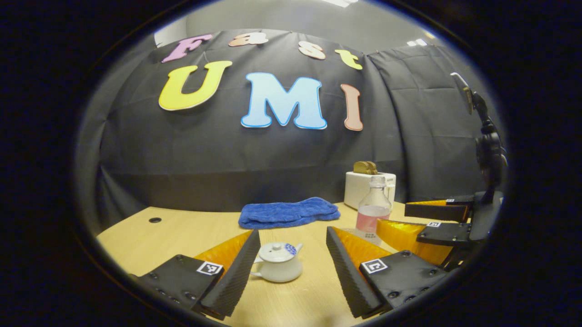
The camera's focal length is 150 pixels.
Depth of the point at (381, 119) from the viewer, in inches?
It's roughly 29.5 in from the lens.
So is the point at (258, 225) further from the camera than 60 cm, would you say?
no
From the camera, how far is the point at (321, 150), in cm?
The camera is 65.6 cm from the point at (321, 150).
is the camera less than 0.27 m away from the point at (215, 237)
no
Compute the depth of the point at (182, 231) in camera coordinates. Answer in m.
0.321 m.
